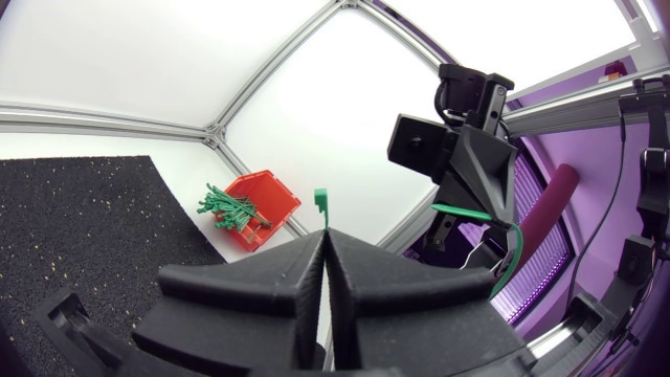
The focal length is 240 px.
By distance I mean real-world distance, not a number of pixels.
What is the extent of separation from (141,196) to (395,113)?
28.86 inches

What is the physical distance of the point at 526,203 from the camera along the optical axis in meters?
2.10

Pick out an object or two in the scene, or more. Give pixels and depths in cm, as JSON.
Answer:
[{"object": "red box", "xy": [265, 202], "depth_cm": 69.1}]

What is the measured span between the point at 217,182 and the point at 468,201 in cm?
66.2

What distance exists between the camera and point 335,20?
75.0 centimetres

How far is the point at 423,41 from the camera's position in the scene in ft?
2.22

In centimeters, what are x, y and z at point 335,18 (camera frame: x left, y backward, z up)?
(-3.8, -75.0, 56.5)

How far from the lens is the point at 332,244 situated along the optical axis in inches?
3.23

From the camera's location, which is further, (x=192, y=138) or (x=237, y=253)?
(x=192, y=138)

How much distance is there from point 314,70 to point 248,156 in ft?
1.25

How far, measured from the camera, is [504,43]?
0.41 meters

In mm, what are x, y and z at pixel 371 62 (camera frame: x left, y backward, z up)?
(-156, -741, 371)

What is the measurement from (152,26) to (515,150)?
595 millimetres

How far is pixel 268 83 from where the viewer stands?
2.612 feet

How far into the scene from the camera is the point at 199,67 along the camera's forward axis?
0.54 m

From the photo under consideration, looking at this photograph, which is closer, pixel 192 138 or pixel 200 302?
pixel 200 302

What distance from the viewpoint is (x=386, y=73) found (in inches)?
28.94
